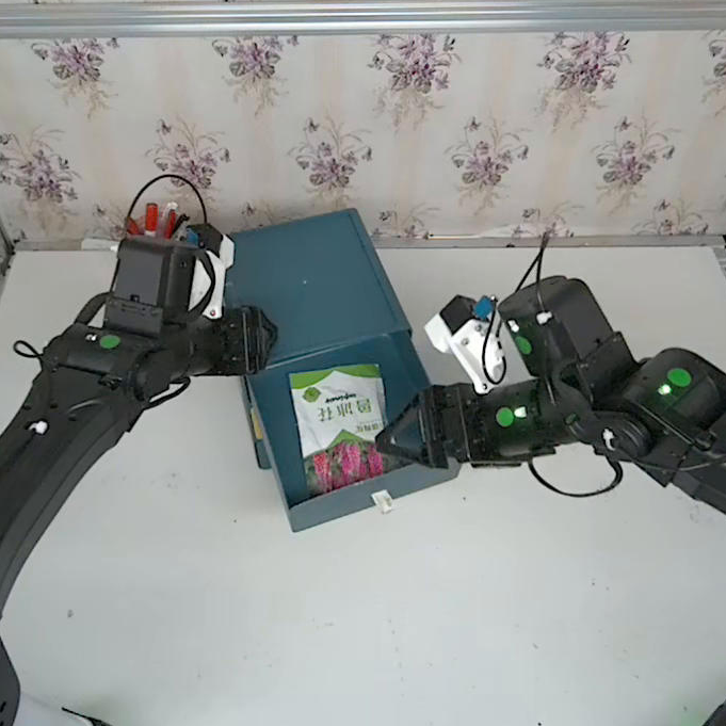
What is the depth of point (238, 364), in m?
0.73
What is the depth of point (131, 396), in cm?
58.0
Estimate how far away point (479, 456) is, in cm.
62.3
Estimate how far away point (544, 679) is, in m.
0.82
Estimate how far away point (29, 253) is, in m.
1.24
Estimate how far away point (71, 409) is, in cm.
53.4
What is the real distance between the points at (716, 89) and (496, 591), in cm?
73.9
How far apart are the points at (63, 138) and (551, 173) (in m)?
0.72
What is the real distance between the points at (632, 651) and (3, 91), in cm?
103.5
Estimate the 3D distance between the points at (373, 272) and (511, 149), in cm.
38.8
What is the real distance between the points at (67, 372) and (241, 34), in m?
0.61
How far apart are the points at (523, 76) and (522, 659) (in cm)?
73.5
